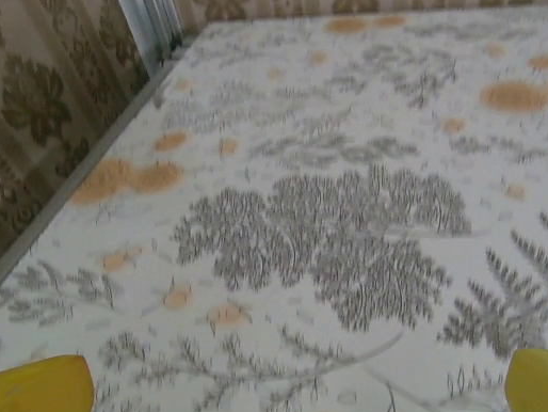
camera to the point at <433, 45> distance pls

0.342 m

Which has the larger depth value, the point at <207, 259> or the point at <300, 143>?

the point at <300, 143>

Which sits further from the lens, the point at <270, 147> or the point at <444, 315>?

the point at <270, 147>

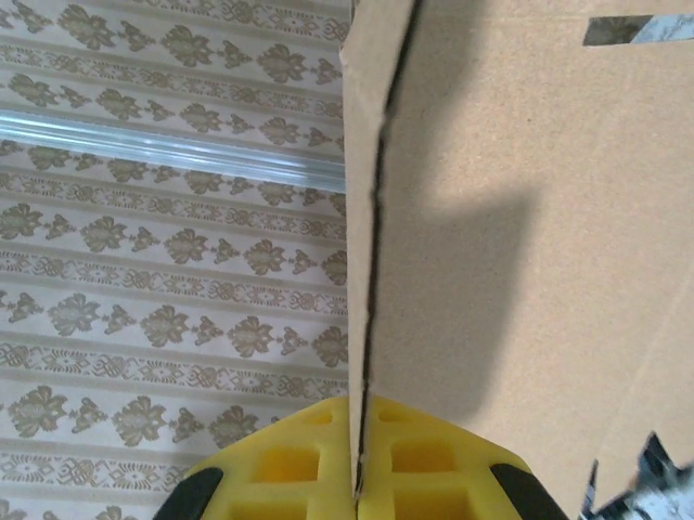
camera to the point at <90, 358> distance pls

0.625 m

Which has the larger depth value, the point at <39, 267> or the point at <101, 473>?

the point at <39, 267>

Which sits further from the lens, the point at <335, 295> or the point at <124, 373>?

the point at <335, 295>

